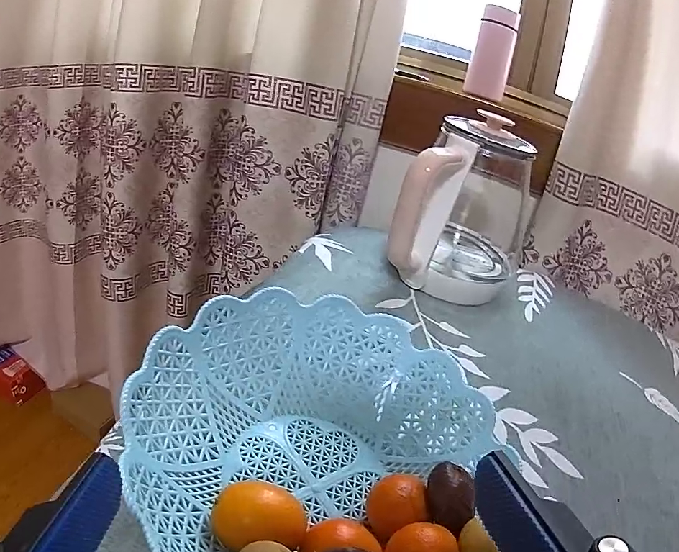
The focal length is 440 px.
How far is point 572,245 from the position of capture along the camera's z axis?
2.011 ft

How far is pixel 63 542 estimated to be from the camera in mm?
65

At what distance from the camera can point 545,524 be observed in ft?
0.244

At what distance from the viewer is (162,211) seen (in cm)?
75.1

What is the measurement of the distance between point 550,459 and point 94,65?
0.965 m

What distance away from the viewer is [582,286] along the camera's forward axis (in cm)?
64.7

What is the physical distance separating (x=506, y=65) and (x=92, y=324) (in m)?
1.043

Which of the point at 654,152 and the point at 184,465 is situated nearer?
the point at 184,465

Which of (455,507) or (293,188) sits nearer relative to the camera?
(455,507)

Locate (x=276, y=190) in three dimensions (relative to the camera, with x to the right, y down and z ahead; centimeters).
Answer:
(-9.7, -13.6, 68.5)

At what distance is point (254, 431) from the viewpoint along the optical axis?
24.6 centimetres

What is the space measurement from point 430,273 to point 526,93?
17.44 inches

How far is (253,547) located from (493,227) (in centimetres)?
43.5

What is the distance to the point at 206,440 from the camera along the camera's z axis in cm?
22.0

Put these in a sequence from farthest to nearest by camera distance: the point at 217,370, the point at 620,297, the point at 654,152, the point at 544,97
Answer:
1. the point at 544,97
2. the point at 620,297
3. the point at 654,152
4. the point at 217,370

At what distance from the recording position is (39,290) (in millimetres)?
953

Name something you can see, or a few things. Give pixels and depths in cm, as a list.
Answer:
- pink bottle (495, 51): 59.8 cm
- light blue lattice basket (299, 366): 27.9 cm

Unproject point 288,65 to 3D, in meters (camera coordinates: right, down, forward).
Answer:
(-0.068, -0.318, 0.610)
